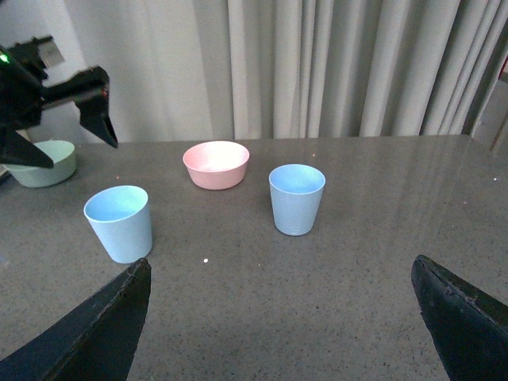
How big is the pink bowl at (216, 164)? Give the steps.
True size ≈ 11.1 cm
Edges: (186, 165), (246, 165)
Size in the image = 246 - 186 = 60 px
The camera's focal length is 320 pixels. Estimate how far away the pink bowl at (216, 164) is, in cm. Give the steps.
Depth = focal length × true size / size in the image = 320 × 11.1 / 60 = 59.2 cm
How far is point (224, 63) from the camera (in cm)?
65.7
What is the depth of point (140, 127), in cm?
73.9
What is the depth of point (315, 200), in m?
0.421
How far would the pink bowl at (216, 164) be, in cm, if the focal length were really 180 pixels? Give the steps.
Depth = focal length × true size / size in the image = 180 × 11.1 / 60 = 33.3 cm
